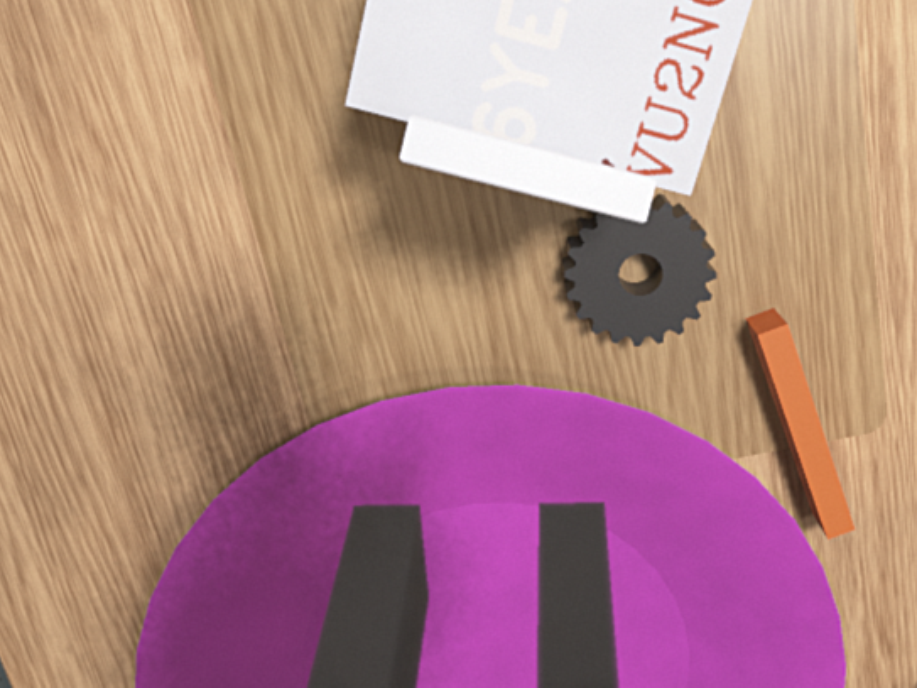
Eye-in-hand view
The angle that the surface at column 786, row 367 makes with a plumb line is 90 deg.
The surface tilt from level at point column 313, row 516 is 23 deg.
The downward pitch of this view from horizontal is 69 deg.
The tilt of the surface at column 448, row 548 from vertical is 90 deg.
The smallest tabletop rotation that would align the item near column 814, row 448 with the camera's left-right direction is 67 deg.
